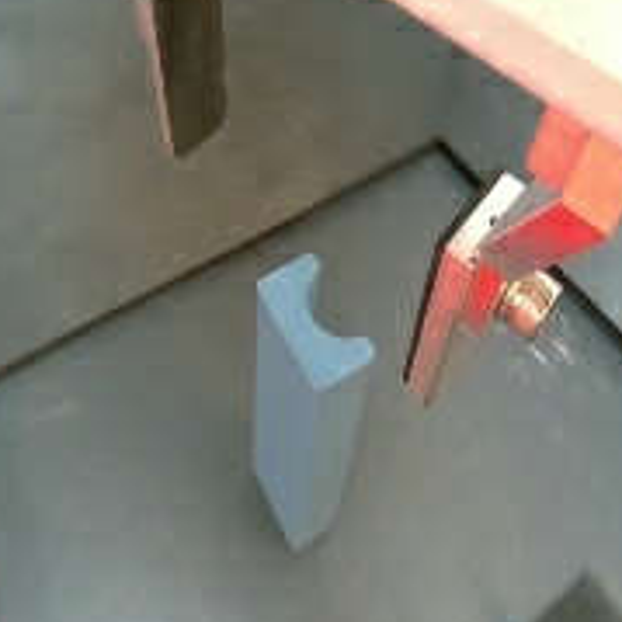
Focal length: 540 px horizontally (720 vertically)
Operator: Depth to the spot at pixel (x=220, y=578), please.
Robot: 23.1 centimetres.
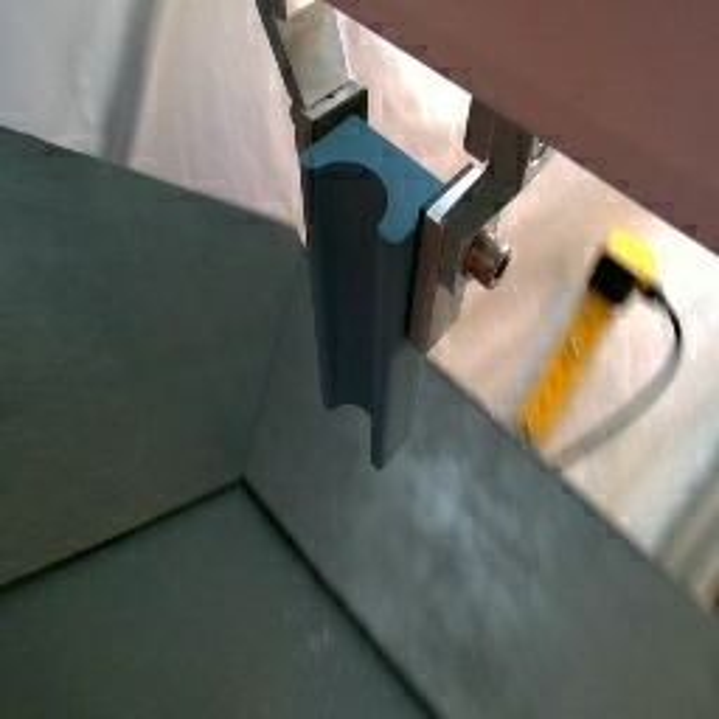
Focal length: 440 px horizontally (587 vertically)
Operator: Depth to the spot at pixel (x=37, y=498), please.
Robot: 26.4 centimetres.
